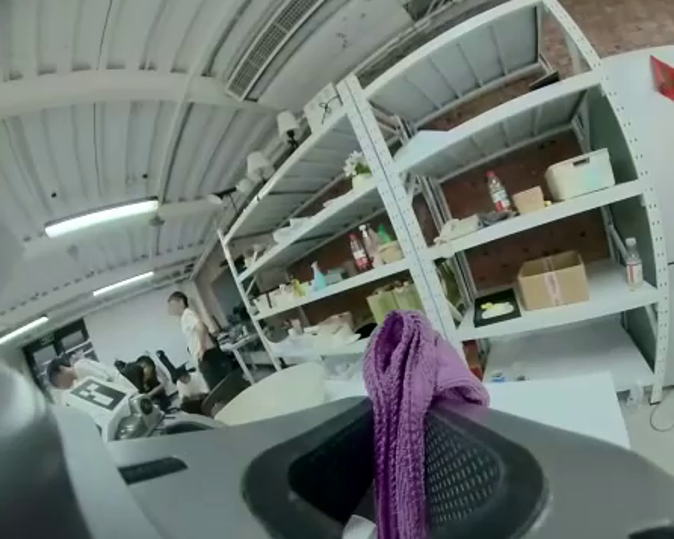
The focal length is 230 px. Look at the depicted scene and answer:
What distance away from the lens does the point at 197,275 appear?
5.865 m

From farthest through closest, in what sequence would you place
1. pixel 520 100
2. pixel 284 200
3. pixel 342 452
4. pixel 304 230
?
pixel 284 200 → pixel 304 230 → pixel 520 100 → pixel 342 452

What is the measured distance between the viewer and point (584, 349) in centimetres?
75.0

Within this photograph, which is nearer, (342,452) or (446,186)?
(342,452)

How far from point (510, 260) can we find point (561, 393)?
1316 millimetres

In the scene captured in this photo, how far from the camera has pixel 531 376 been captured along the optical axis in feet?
2.788

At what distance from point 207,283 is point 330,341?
186.12 inches

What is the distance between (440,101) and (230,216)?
3247mm

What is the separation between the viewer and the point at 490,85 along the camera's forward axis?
983 millimetres

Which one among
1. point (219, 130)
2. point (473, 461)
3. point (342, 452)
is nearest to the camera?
point (473, 461)

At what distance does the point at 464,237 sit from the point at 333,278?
902 millimetres

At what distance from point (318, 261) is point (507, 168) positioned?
188.9 cm

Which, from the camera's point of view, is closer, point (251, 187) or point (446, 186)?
point (446, 186)

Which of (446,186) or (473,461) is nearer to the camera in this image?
(473,461)

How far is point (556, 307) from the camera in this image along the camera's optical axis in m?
0.665

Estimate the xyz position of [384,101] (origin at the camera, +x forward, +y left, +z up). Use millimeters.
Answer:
(1077, -209, 907)

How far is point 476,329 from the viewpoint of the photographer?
0.887 m

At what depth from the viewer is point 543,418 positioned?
0.630ft

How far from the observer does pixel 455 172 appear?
1306 mm

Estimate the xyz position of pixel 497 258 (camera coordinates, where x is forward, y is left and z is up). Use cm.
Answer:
(127.5, -105.5, 8.7)

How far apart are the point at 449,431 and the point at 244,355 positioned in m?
4.037

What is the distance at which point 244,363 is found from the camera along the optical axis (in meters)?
3.345

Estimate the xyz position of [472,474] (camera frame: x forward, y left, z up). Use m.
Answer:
(0.049, -0.040, -0.068)
